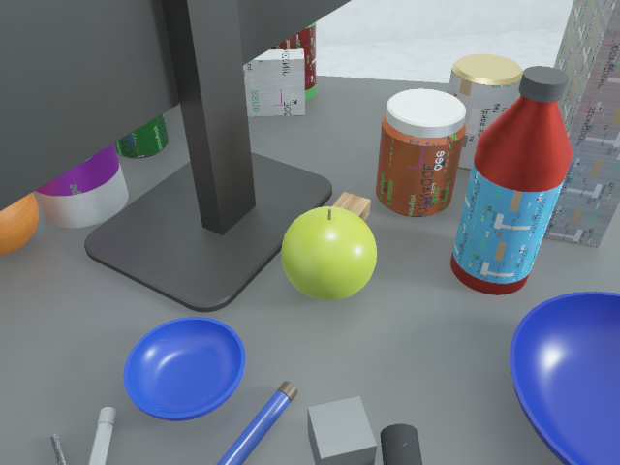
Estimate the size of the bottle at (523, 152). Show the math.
Real size ≈ 19.0 cm
Opposite edges: (474, 289), (554, 68)
Size in the image = √((554 - 474)² + (289 - 68)²) = 235 px
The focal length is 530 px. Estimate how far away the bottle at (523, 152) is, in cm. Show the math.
Distance from the camera = focal length × real size / size in the image = 530 × 19.0 / 235 = 42.9 cm
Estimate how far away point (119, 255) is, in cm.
49.1
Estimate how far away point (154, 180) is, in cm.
59.9
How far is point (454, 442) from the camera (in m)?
0.363
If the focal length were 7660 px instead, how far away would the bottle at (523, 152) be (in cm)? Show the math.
Distance from the camera = focal length × real size / size in the image = 7660 × 19.0 / 235 = 619.3 cm
